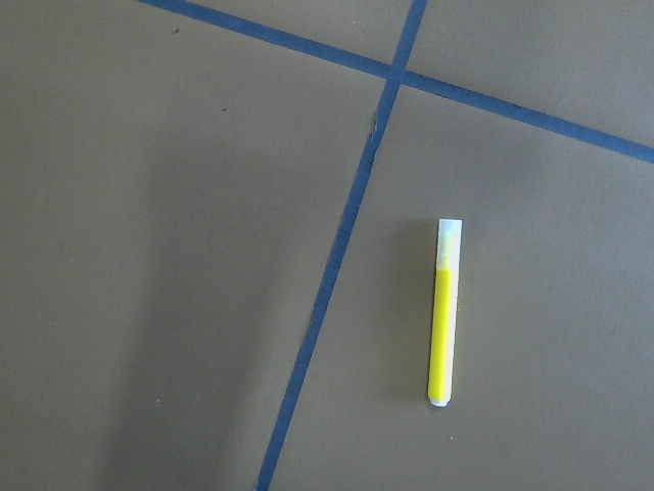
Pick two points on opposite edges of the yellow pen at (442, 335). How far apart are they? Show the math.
True size ≈ 13.5 cm
Edge pixels: (438, 406), (450, 218)
Apparent size = √((450 − 438)² + (406 − 218)²) = 188 px
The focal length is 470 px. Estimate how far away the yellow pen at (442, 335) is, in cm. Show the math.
Depth = focal length × true size / apparent size = 470 × 13.5 / 188 = 33.8 cm
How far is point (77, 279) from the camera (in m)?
0.348
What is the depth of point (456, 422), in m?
0.346
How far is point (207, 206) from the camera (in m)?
0.343
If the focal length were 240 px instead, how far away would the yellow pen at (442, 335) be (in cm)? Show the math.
Depth = focal length × true size / apparent size = 240 × 13.5 / 188 = 17.2 cm
